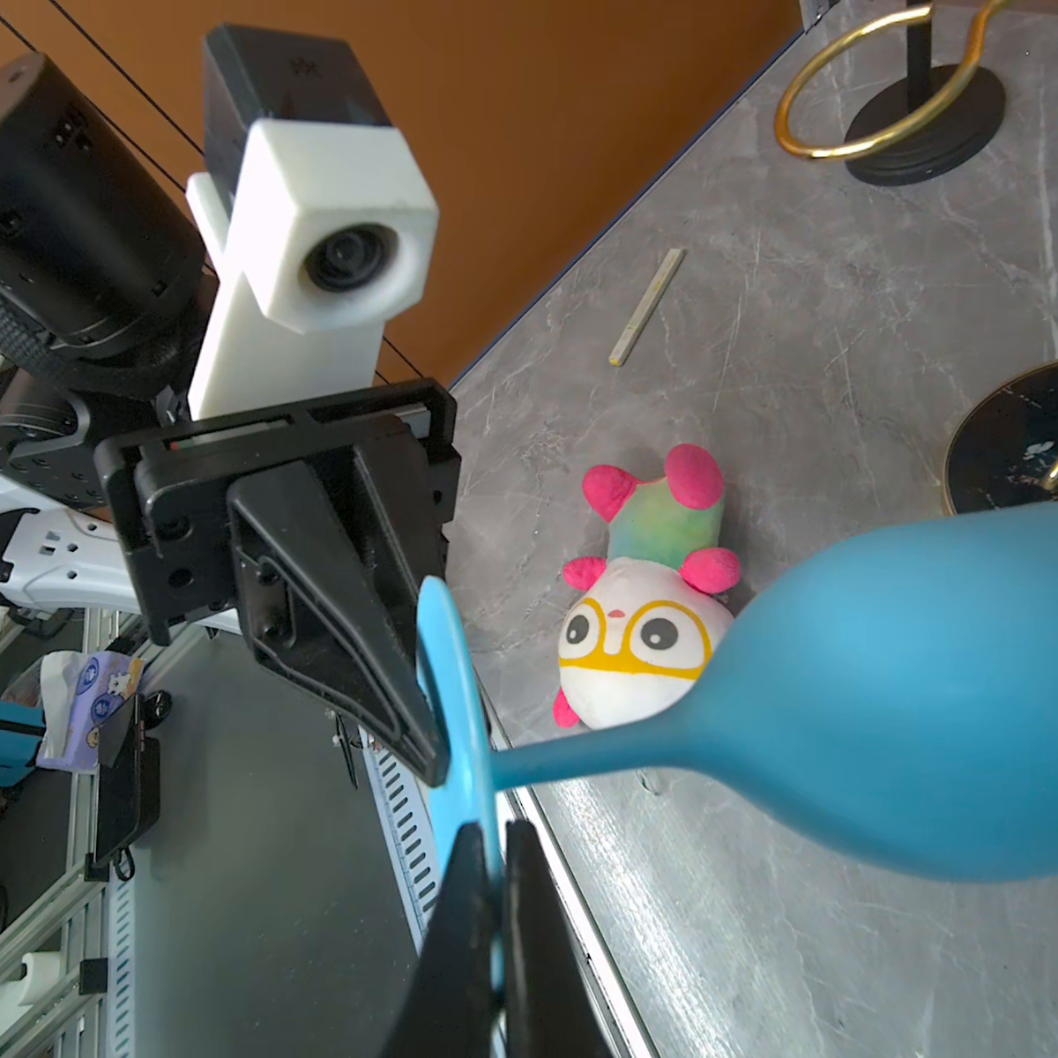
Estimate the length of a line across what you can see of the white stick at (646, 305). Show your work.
Physical size ≈ 13.5 cm
Edge pixels: (612, 365), (680, 247)
Size in the image = √((680 − 612)² + (365 − 247)²) = 136 px
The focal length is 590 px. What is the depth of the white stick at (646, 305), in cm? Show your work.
Depth = focal length × physical size / size in the image = 590 × 13.5 / 136 = 58.6 cm
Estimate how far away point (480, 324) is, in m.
0.75
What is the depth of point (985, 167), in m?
0.47
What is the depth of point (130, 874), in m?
0.65
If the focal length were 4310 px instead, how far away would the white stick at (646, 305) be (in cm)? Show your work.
Depth = focal length × physical size / size in the image = 4310 × 13.5 / 136 = 427.8 cm
